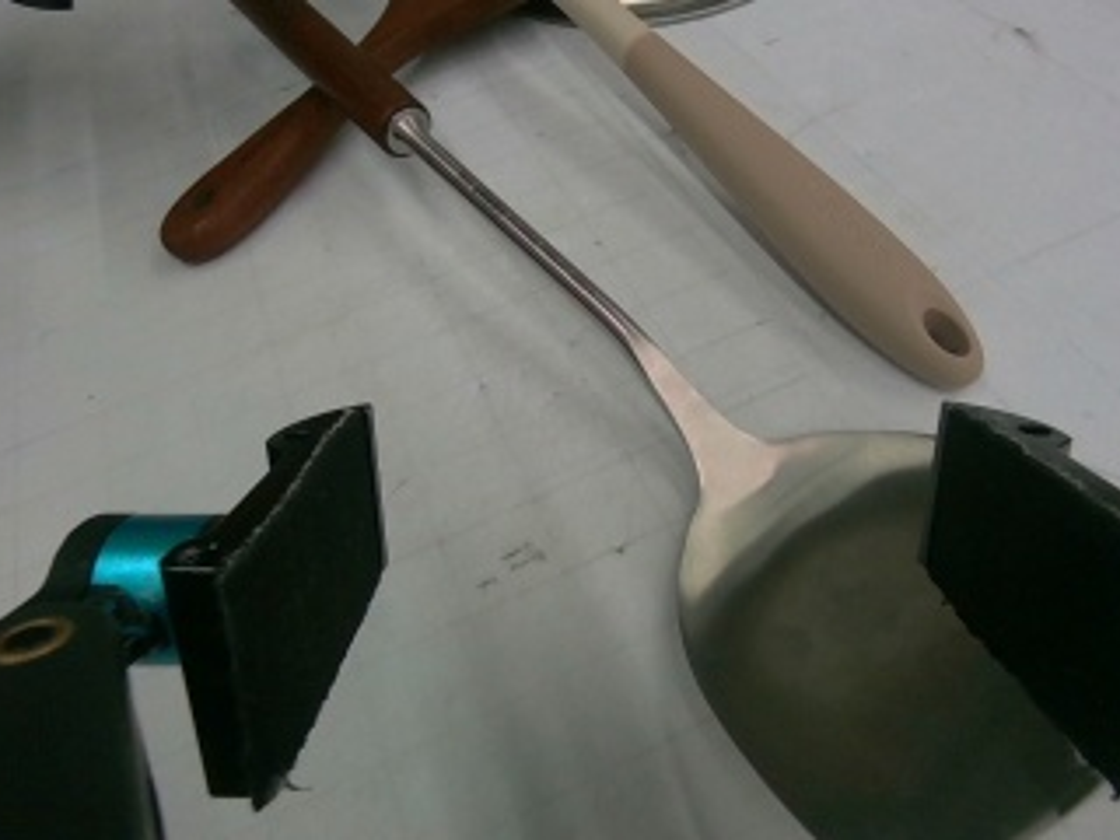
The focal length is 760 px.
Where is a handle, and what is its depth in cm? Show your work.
Pixel: (859, 271)
Edges: (746, 210), (801, 156)
Apparent size = √((801 - 746)² + (210 - 156)²) = 77 px
Physical size ≈ 1.9 cm
Depth = focal length · physical size / apparent size = 760 · 1.9 / 77 = 18.8 cm
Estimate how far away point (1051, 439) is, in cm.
8.7
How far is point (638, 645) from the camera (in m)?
0.151
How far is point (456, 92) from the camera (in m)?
0.266
